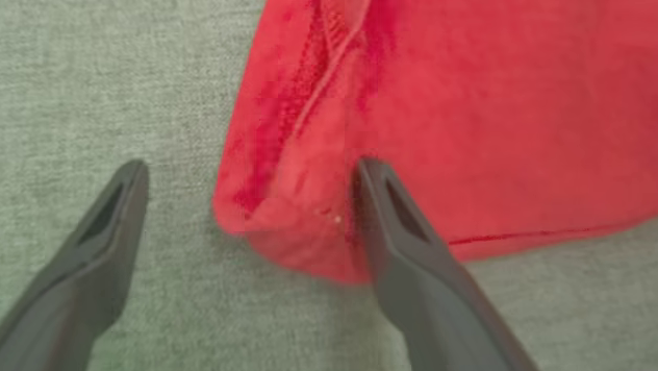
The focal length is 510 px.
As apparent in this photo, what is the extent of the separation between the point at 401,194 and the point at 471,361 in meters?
0.04

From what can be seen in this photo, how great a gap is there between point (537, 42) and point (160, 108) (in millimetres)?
88

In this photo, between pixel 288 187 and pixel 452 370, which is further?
pixel 288 187

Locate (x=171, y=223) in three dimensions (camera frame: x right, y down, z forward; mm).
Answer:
(-34, 8, 105)

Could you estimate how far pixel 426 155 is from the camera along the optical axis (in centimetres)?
11.7

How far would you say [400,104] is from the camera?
0.12 meters

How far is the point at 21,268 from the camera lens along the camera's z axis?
0.313ft

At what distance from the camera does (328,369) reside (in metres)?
0.10

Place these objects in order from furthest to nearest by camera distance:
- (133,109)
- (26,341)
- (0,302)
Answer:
(133,109) > (0,302) > (26,341)

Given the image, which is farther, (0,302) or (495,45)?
(495,45)

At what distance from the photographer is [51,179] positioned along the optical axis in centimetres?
10.3

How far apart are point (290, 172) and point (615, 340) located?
3.02 inches

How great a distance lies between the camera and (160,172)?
0.357ft

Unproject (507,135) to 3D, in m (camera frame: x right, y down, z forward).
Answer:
(0.039, -0.011, 0.119)

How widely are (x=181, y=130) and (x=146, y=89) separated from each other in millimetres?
15

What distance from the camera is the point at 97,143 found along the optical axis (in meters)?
0.11

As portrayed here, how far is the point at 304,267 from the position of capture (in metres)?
0.10

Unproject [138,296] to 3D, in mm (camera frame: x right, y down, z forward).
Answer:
(-39, 23, 99)

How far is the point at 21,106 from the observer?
10.8 cm

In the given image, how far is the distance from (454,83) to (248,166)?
51 mm

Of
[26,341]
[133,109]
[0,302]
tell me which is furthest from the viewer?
[133,109]

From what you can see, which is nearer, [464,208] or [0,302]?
[0,302]
